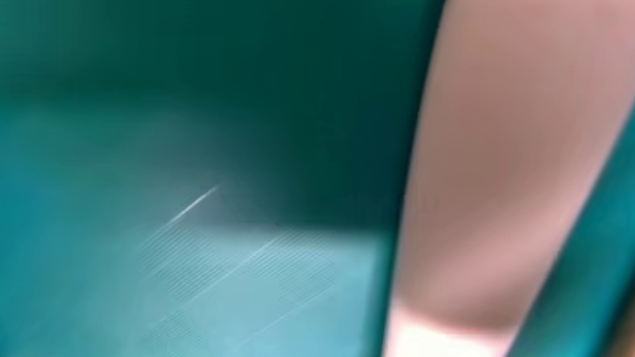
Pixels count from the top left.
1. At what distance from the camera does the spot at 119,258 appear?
8.2 centimetres
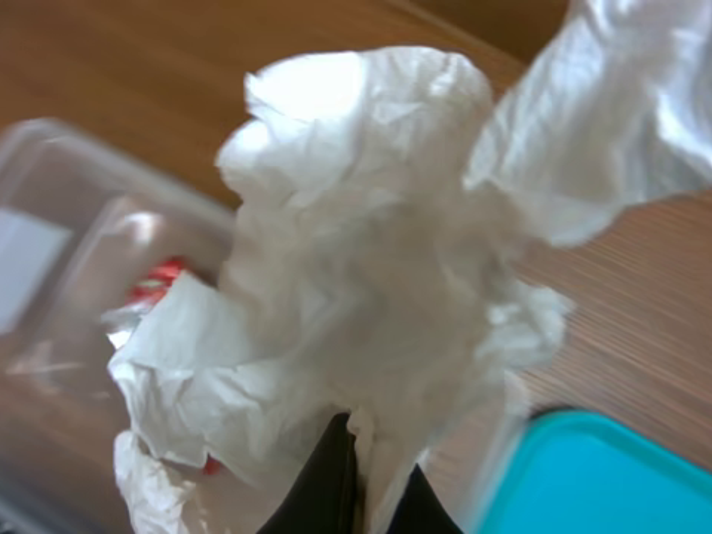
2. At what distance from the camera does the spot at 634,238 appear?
33.5 centimetres
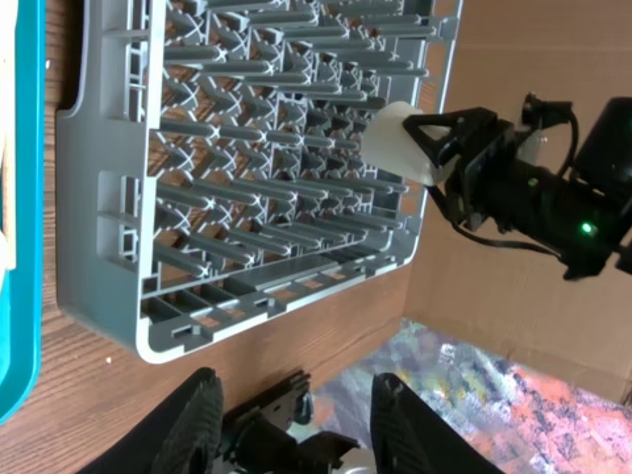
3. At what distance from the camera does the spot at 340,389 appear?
113.2 centimetres
